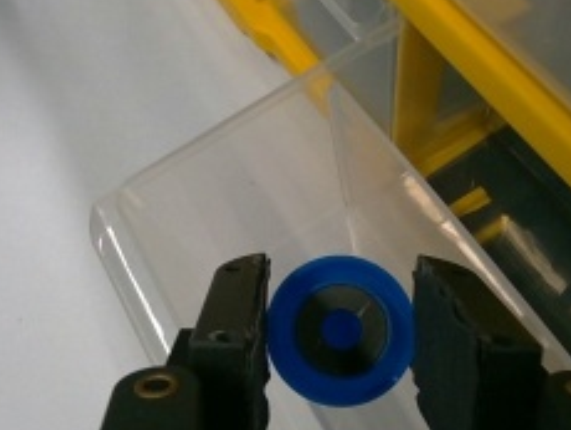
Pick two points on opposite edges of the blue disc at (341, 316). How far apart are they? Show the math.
Real size ~ 2.4 cm
Edges: (341, 257), (341, 406)
Size in pixels = 406 - 257 = 149 px
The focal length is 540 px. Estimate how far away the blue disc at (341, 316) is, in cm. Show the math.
Distance = focal length * real size / size in pixels = 540 * 2.4 / 149 = 8.7 cm
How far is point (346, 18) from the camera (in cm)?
16.1
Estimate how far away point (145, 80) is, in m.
0.29
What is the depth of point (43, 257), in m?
0.26
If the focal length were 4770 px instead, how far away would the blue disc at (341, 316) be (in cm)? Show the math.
Distance = focal length * real size / size in pixels = 4770 * 2.4 / 149 = 76.8 cm
